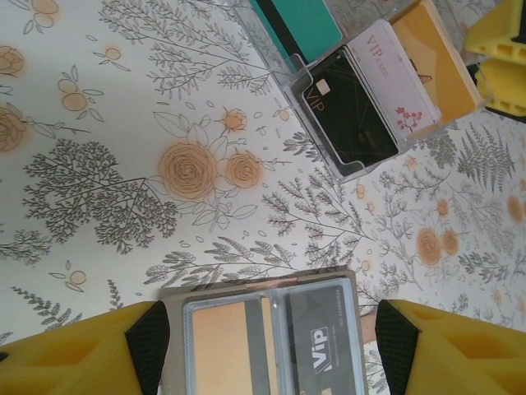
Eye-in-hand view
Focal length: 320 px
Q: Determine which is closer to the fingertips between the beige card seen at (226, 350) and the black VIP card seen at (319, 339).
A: Should be the beige card.
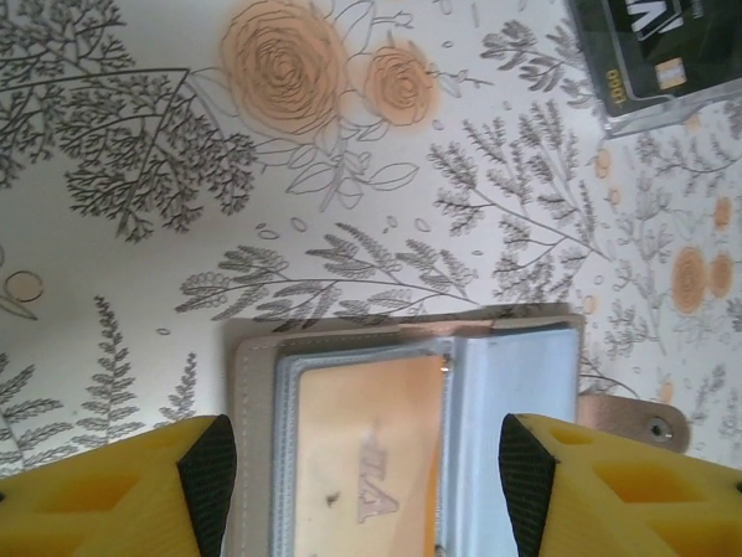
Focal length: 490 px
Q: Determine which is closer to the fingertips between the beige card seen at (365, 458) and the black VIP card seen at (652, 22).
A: Should be the beige card.
